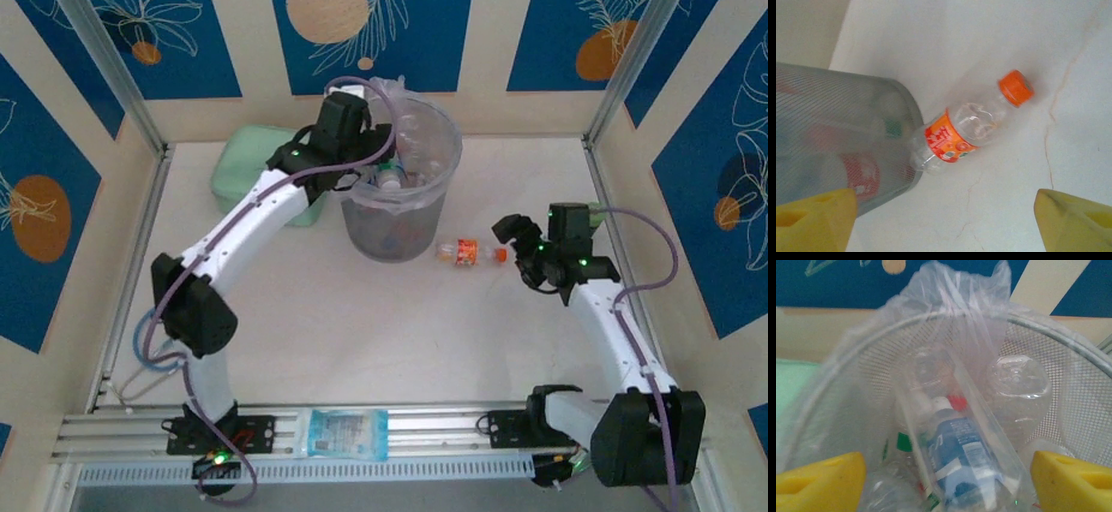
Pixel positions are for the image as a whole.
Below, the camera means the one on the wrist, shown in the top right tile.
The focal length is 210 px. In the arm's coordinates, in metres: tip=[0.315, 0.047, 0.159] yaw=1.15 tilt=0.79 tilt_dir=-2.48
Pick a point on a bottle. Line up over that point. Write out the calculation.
Bottle: pixel (970, 128)
Where the gripper would land: (1044, 147)
Gap right in the image ≈ -0.054 m
Gap up in the image ≈ 0.018 m
Image right, in the arm's axes = (cos(yaw), sin(yaw)) = (cos(1.15), sin(1.15)) = (0.408, 0.913)
Image up, in the arm's axes = (-sin(yaw), cos(yaw)) = (-0.913, 0.408)
Move = gap right · image right + gap up · image up = -0.054 · (0.408, 0.913) + 0.018 · (-0.913, 0.408) = (-0.038, -0.042) m
Goal = tip + move = (0.315, 0.047) + (-0.038, -0.042) = (0.277, 0.005) m
Length of the move = √((-0.038)² + (-0.042)²) = 0.057 m
Lined up before the move (within 0.02 m)? 0.057 ≥ 0.02, so no
